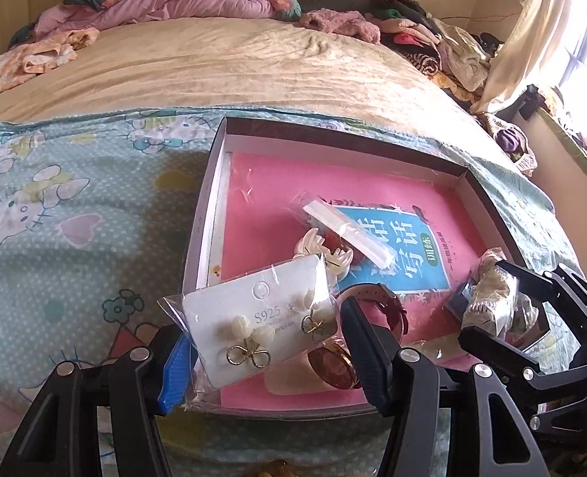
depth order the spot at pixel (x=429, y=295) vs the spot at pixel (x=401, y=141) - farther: The spot at pixel (x=401, y=141).
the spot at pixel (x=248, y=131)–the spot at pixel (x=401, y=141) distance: 9.4 inches.
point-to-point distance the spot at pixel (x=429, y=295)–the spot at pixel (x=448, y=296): 0.9 inches.
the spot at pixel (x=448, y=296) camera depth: 7.7 inches.
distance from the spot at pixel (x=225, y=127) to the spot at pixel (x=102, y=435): 9.7 inches.
